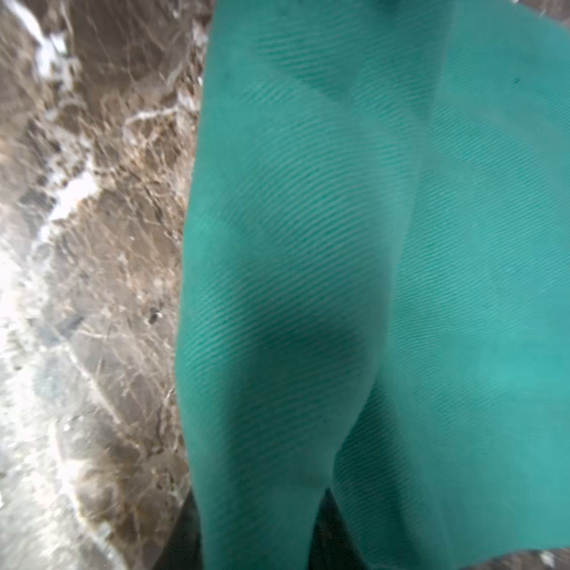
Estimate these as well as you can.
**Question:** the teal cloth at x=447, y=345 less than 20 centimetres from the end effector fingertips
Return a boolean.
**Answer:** True

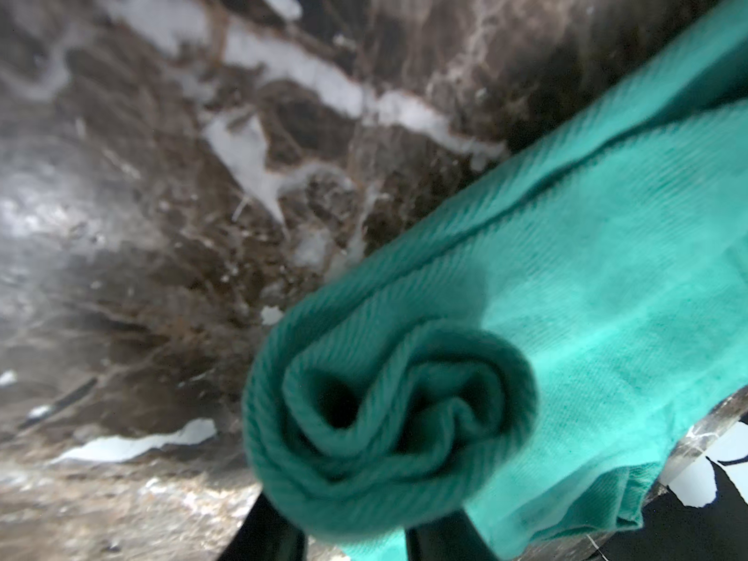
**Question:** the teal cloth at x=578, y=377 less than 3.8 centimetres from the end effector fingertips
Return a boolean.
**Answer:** False

